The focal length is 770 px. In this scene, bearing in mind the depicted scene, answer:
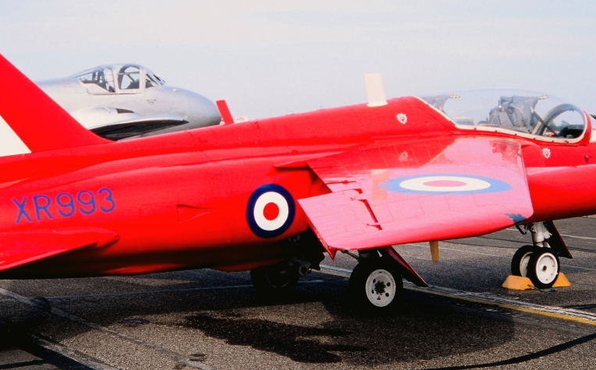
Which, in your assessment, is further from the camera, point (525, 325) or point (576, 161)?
point (576, 161)

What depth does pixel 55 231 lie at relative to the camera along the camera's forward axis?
772cm

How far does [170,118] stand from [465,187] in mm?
14121

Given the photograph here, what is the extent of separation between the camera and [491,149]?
34.1 feet

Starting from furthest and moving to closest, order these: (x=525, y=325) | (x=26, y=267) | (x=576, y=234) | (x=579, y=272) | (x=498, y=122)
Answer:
(x=576, y=234)
(x=579, y=272)
(x=498, y=122)
(x=525, y=325)
(x=26, y=267)

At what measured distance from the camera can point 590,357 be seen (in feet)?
25.5

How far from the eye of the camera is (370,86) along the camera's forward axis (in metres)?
10.6

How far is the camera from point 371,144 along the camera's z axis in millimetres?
10178

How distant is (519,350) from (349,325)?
2007mm

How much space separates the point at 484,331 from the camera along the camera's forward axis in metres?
8.84

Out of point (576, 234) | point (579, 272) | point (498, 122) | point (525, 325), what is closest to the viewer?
point (525, 325)

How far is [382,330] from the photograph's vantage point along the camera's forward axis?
8833 millimetres

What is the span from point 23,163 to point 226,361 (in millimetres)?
3089

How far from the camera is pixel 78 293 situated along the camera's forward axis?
10.8m

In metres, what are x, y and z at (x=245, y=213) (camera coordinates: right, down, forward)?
(-0.62, 0.33, 8.89)

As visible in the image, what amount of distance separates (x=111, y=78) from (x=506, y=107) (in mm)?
13231

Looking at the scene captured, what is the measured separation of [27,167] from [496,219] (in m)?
5.01

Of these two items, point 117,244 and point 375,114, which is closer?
point 117,244

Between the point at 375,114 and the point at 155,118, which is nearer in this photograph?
the point at 375,114

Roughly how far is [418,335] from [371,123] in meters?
3.05

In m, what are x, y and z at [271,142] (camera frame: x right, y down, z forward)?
(-0.34, -0.54, 9.73)

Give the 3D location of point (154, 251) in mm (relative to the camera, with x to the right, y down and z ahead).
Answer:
(-1583, 739, 8374)

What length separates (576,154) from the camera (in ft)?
36.7
